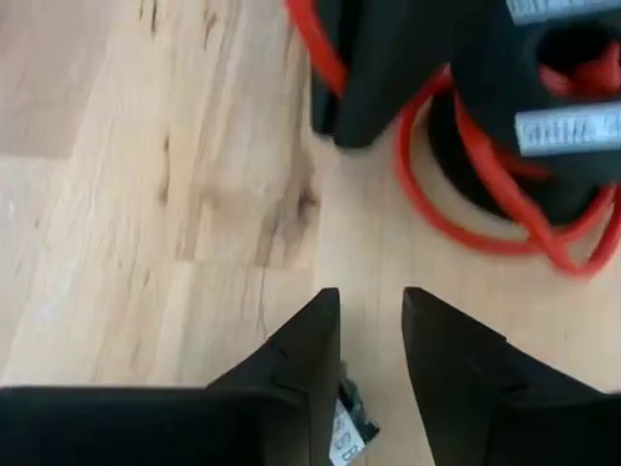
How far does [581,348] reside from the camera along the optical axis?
11.4 centimetres

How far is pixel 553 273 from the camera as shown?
4.78 inches

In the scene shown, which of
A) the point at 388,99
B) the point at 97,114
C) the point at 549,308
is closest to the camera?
the point at 388,99

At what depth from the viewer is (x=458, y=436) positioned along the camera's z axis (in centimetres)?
6.7

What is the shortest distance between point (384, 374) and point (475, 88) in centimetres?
7.7

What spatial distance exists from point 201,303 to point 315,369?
0.231 ft

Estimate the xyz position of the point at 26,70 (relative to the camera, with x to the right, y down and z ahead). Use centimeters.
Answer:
(-10.6, -6.1, 15.9)

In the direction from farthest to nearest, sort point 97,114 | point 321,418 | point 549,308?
point 97,114 → point 549,308 → point 321,418

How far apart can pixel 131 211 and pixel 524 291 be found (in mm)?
125

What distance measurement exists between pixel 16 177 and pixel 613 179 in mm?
174

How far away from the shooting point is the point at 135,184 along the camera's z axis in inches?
5.53

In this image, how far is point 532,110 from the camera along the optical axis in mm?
89

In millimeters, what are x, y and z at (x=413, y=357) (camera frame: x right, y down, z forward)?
(22, 27, 89)

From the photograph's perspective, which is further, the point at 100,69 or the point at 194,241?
the point at 100,69

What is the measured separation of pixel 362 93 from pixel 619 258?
0.094 metres

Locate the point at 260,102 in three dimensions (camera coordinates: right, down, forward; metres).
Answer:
(-0.017, -0.045, 0.147)

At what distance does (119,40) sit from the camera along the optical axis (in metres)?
0.160

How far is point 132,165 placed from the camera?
0.143m

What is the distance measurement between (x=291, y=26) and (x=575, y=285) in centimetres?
13.1

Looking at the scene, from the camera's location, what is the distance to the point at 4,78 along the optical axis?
6.23 inches

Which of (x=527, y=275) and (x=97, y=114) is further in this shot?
(x=97, y=114)

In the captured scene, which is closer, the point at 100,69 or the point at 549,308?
the point at 549,308

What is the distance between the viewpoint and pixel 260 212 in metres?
0.134
